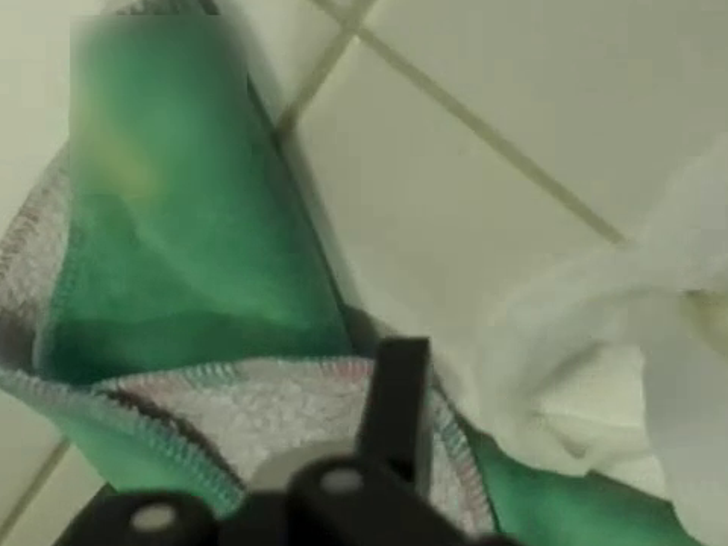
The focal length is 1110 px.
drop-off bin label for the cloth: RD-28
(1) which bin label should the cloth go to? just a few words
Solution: bin RD-28
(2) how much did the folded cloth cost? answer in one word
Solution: unknown
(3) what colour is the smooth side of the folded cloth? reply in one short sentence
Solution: the smooth side is green.
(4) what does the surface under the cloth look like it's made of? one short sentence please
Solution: it looks like it's made of ceramic tiles.
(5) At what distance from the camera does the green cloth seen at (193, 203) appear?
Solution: 8.5 inches
